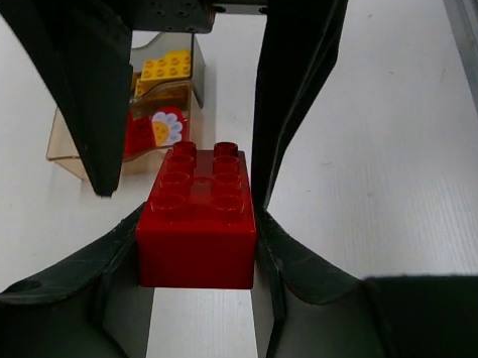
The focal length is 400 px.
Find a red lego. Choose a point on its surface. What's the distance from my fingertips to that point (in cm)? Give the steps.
Where the fingertips would meet: at (201, 212), depth ≈ 14.9 cm
Red lego: at (197, 229), depth ≈ 10.4 cm
Forward = object depth − fingertip depth = 10.4 − 14.9 = -4.5 cm
Right of the fingertips ≈ 0.1 cm
Down from the fingertips ≈ 0.0 cm
Straight-line distance = √(forward² + right² + down²) = √((-4.5)² + 0.1² + 0.0²) = 4.5 cm
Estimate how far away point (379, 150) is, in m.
0.407
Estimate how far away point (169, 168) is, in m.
0.138
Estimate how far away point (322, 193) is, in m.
0.401
